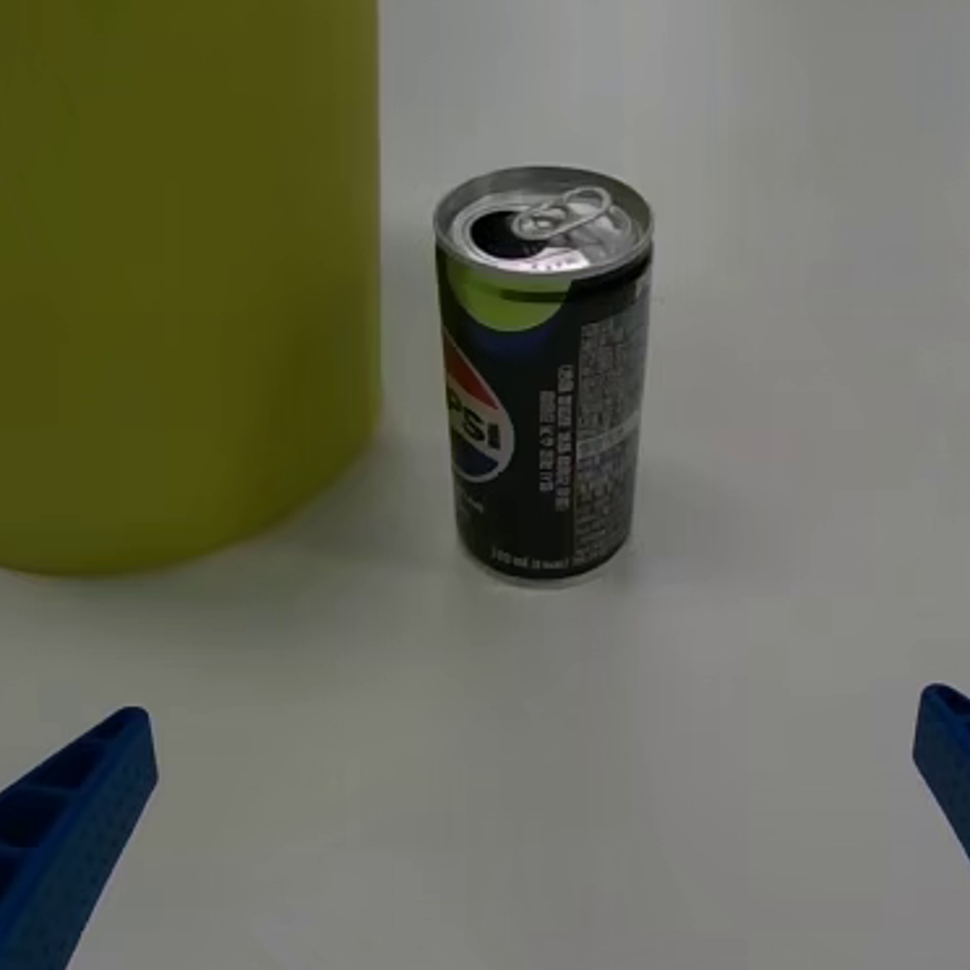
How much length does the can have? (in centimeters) 11.1 cm.
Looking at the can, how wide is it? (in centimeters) 5.0 cm.
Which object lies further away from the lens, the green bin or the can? The can.
